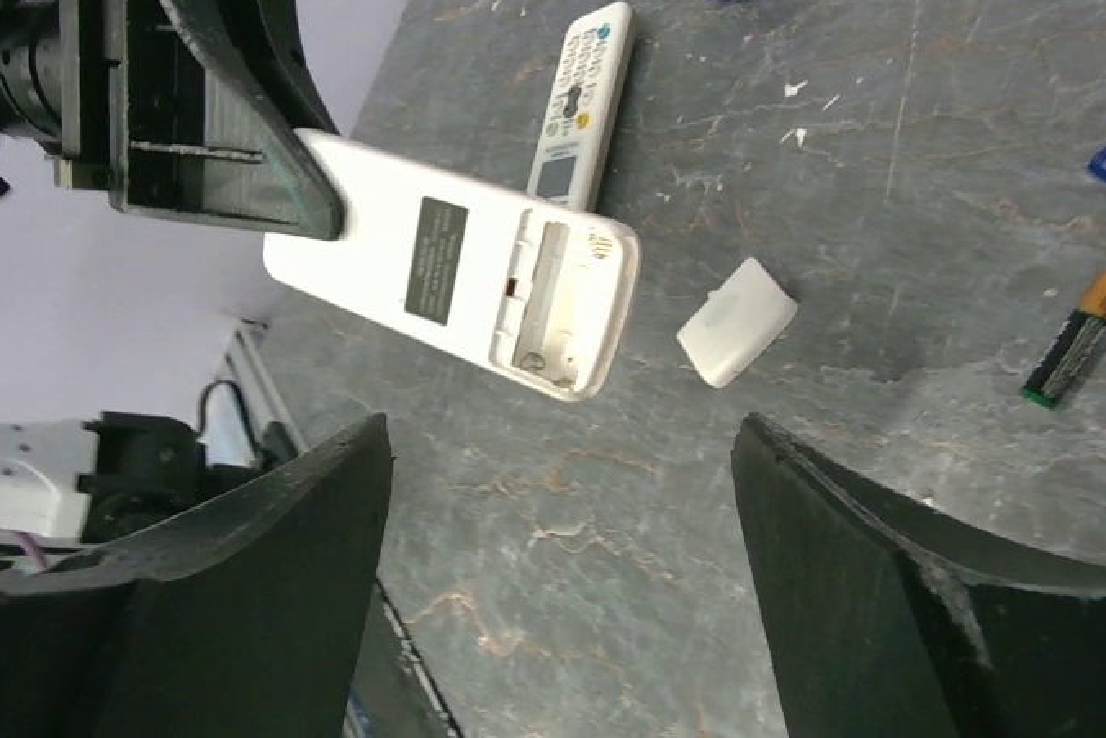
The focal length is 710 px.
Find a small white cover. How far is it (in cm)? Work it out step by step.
Position in the image: (743, 316)
Edges: (694, 364), (775, 283)
Size in pixels = √((775 - 694)² + (364 - 283)²) = 115 px
Real size ≈ 4.7 cm
Distance = focal length · real size / size in pixels = 710 · 4.7 / 115 = 29.0 cm
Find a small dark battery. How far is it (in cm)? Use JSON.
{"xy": [1075, 346], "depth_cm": 20.2}
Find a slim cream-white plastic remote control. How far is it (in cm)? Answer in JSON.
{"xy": [589, 79], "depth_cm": 38.4}
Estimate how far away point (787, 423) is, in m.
0.271
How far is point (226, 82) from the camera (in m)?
0.227
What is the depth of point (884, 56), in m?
0.281
